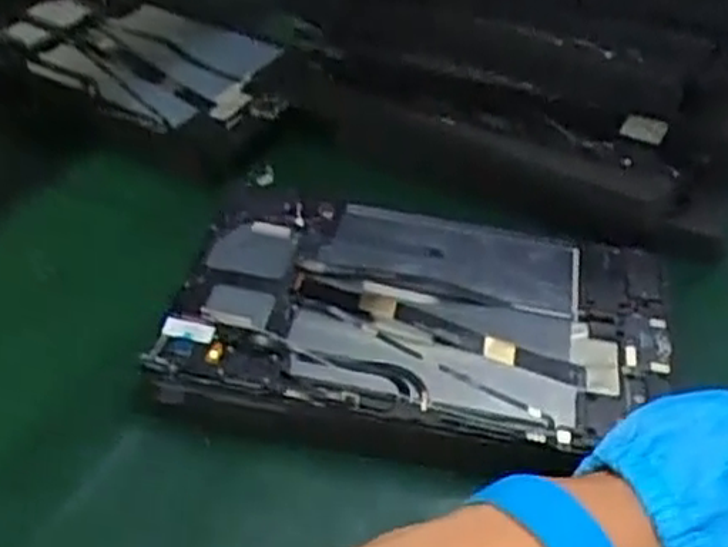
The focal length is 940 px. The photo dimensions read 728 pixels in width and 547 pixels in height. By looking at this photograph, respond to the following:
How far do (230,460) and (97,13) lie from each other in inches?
15.78

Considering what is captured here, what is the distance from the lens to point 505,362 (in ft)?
1.469

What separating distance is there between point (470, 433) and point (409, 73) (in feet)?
0.761

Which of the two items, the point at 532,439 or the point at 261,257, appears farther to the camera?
the point at 261,257

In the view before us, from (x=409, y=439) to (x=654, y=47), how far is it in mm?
264

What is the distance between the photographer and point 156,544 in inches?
15.28

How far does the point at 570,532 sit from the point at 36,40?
0.523 meters

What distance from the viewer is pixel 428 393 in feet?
1.386

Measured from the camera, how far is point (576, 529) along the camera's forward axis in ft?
0.927

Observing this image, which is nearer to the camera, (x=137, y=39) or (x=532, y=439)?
(x=532, y=439)

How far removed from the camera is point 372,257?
49.1cm

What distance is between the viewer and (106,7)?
2.260 feet

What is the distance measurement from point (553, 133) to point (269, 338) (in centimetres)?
21.5

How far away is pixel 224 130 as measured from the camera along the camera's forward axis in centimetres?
58.8

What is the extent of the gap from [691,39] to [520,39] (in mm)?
95

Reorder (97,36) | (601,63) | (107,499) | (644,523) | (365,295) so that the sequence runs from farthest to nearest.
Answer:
1. (97,36)
2. (601,63)
3. (365,295)
4. (107,499)
5. (644,523)

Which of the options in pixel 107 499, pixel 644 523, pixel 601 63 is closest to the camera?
pixel 644 523

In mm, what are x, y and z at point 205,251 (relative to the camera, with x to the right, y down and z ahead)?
(-82, -11, 484)

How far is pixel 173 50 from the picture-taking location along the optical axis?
64.5 cm

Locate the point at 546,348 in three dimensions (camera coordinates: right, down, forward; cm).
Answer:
(8.9, 3.6, 45.4)

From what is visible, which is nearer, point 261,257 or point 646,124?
point 261,257

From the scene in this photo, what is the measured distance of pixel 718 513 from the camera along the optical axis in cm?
28.7

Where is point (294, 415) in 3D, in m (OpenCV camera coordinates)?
(-0.031, 0.063, 0.416)
